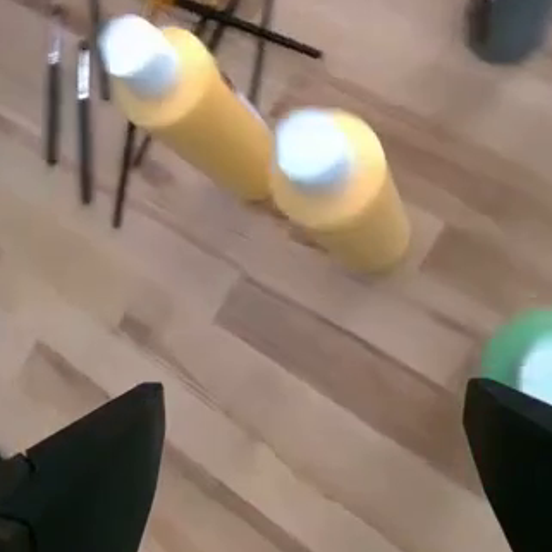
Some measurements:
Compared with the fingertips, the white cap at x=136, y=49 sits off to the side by 7 centimetres to the left.
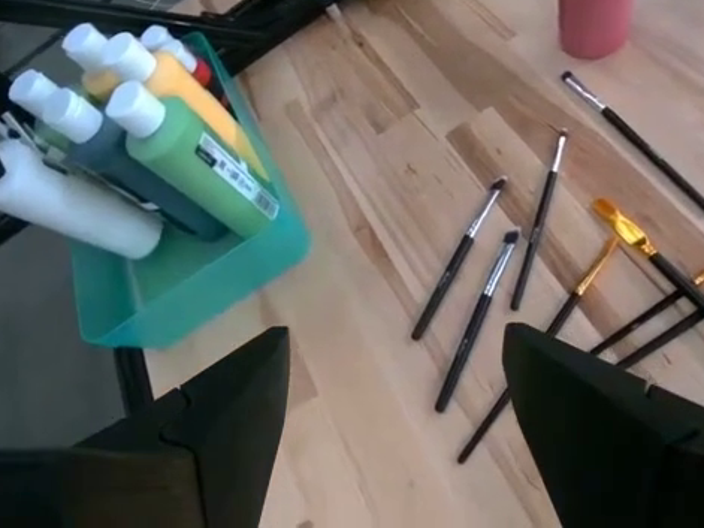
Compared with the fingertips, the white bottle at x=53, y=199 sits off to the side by 24 centimetres to the left.
